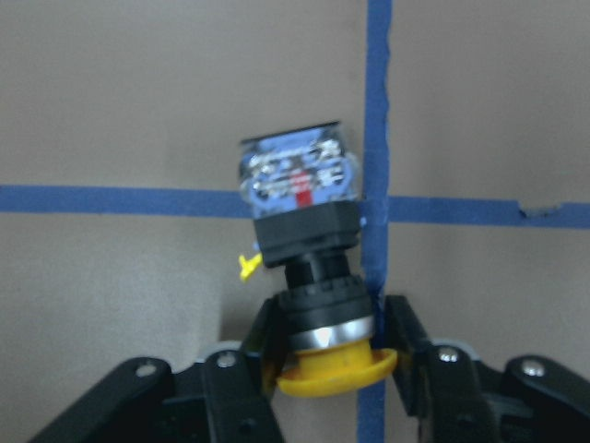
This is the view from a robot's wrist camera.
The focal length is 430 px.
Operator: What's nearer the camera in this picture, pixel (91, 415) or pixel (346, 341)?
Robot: Should be pixel (91, 415).
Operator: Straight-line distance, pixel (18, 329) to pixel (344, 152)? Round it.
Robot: 5 inches
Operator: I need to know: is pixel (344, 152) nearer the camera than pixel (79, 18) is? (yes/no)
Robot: Yes.
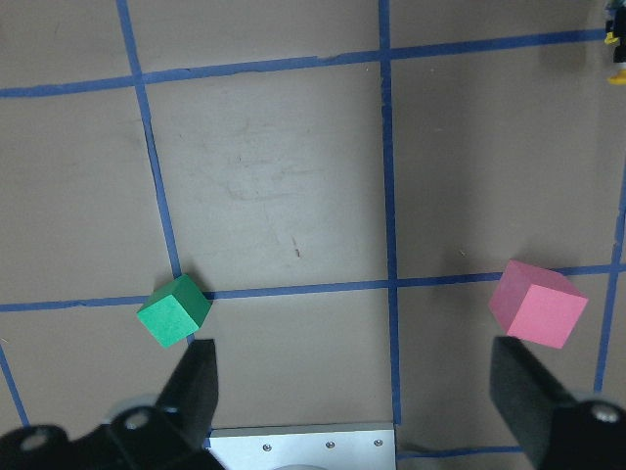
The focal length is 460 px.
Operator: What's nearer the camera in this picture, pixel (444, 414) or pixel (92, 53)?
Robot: Should be pixel (92, 53).
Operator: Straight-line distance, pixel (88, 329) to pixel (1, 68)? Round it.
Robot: 12 inches
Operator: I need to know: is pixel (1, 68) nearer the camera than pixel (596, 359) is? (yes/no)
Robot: Yes.
